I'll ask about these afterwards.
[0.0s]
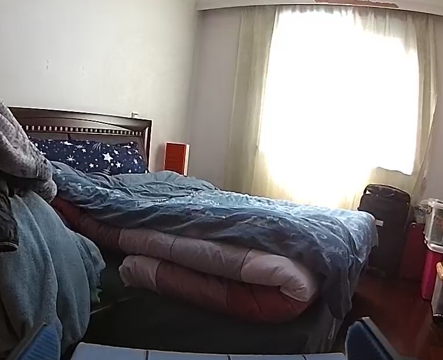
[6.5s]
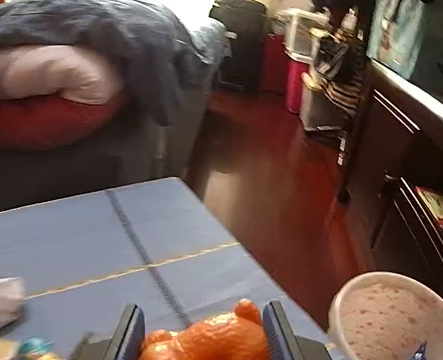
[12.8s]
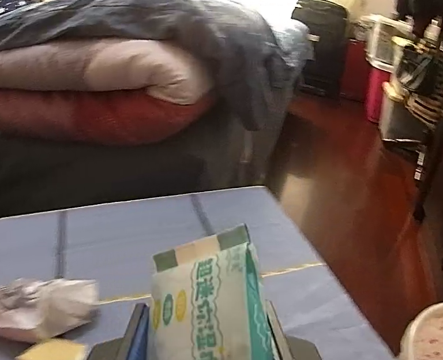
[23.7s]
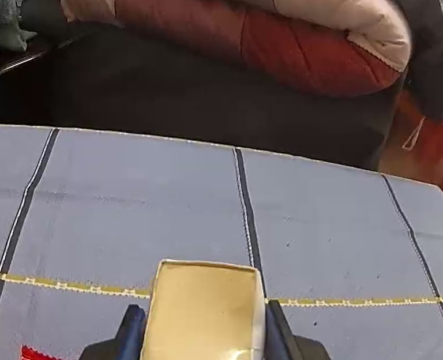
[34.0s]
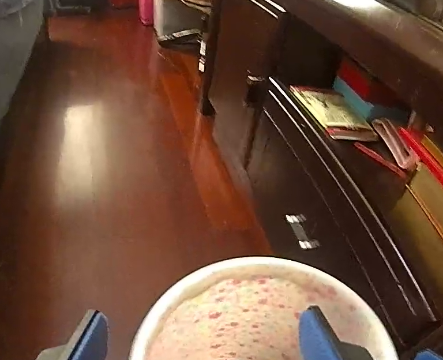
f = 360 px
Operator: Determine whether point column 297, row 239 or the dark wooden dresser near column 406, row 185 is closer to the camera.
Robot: The dark wooden dresser near column 406, row 185.
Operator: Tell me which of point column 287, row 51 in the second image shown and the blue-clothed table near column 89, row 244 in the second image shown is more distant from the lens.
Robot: Point column 287, row 51 in the second image shown.
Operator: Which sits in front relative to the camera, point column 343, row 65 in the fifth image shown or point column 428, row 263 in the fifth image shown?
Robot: Point column 428, row 263 in the fifth image shown.
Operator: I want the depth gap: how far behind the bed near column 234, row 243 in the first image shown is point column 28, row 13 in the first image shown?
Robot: 3.7 feet.
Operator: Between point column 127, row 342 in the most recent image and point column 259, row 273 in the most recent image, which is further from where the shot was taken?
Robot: Point column 127, row 342 in the most recent image.
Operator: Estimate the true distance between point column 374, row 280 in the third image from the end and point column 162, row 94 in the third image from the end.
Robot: 3.0 feet.
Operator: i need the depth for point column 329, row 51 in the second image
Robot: 5.5 feet.
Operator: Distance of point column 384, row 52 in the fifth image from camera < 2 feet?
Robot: Yes.
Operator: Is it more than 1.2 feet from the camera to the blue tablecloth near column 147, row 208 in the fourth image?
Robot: No.
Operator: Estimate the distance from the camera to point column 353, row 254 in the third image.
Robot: 3.7 feet.
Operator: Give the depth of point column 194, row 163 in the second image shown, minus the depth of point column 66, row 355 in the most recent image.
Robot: 5.1 feet.
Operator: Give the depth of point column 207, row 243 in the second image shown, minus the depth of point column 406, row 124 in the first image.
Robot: -8.3 feet.
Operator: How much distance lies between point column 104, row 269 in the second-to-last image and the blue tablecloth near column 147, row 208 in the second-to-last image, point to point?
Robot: 0.2 feet.
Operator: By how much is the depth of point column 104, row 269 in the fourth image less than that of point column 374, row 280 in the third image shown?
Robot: 2.7 feet.
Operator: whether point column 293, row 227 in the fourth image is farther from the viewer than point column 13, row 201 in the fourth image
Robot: Yes.
